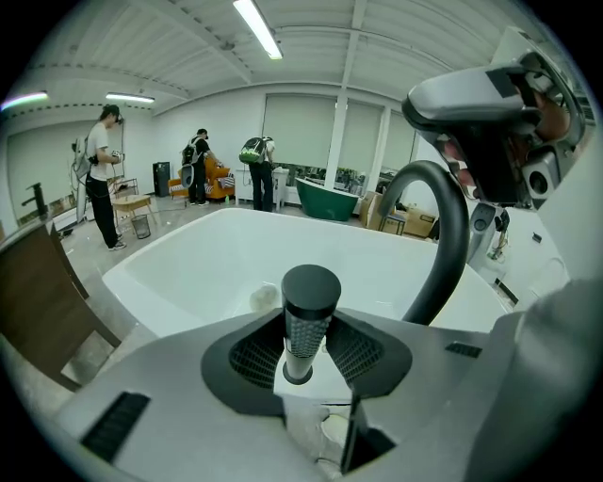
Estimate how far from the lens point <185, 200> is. Roughly 276.5 centimeters.
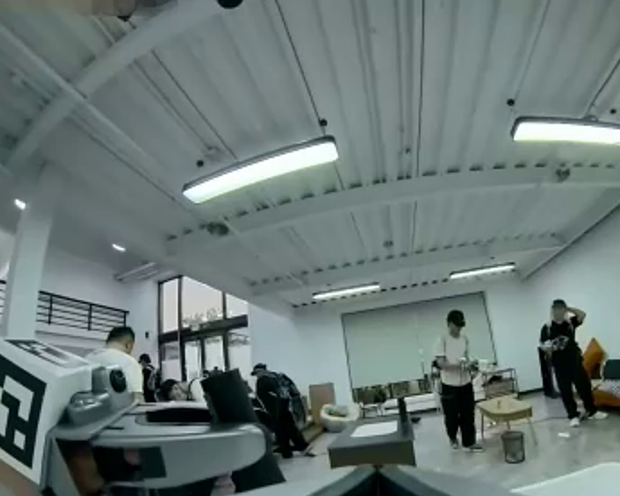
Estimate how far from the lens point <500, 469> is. Roughly 143.3 centimeters.
